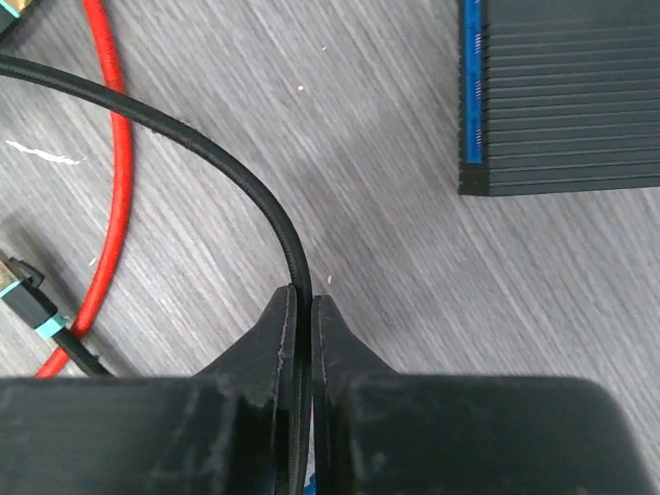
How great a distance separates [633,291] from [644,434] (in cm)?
6.2

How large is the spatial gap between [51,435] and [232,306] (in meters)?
0.141

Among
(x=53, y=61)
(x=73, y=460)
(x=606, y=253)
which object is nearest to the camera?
(x=73, y=460)

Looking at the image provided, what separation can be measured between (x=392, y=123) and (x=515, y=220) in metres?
0.058

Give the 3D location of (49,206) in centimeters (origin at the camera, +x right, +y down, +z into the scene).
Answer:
(-10.3, -1.5, 16.1)

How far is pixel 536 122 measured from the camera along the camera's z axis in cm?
13.7

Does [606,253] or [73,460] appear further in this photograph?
[606,253]

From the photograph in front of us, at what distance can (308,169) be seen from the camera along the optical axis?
0.533ft

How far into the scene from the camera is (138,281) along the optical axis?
0.549 feet

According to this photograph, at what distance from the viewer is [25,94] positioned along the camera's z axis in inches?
6.05

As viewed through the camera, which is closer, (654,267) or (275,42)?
(275,42)

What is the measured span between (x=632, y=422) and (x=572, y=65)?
0.145 metres

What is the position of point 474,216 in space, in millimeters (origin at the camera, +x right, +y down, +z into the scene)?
(53, -11, 168)

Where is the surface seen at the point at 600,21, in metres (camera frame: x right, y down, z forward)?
(0.079, -0.066, 0.133)

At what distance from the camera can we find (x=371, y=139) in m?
0.162

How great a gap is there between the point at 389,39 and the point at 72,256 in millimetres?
139

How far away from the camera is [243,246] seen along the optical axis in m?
0.167

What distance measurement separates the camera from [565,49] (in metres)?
0.135

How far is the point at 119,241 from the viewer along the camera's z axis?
6.32 inches

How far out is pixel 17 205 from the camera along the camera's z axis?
16.0 cm

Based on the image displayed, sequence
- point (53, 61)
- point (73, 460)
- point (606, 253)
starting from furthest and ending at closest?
point (606, 253) → point (53, 61) → point (73, 460)

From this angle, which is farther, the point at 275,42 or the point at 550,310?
the point at 550,310

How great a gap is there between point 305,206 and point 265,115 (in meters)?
0.035
